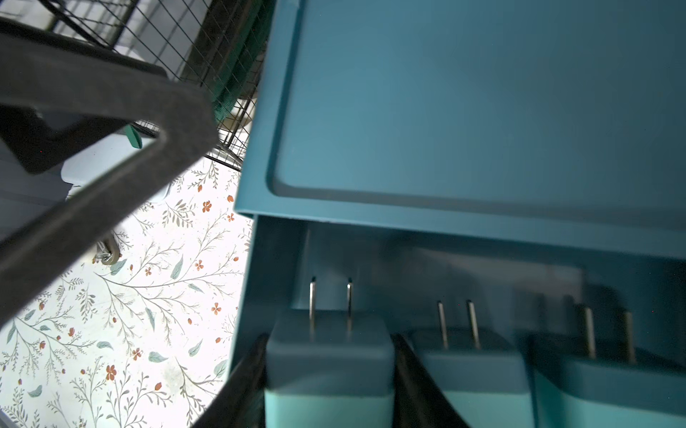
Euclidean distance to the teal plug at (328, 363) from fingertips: 1.0 in
